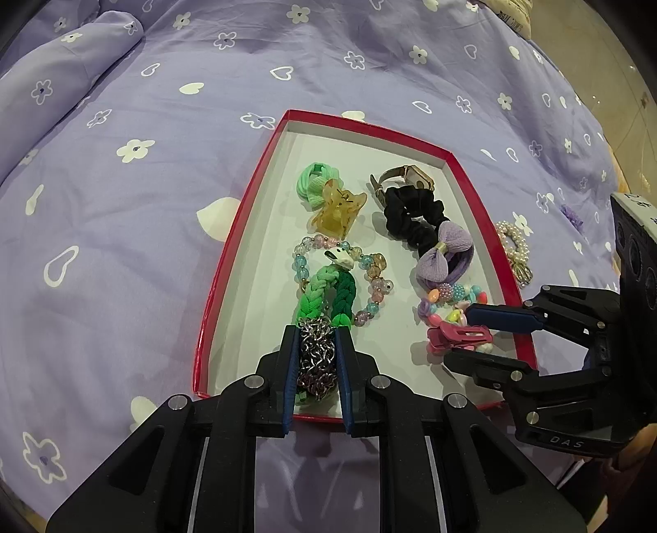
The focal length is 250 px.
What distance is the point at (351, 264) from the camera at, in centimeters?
15.3 cm
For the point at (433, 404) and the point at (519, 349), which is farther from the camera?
the point at (519, 349)
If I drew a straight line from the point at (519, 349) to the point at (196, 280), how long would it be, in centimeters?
23.2 cm
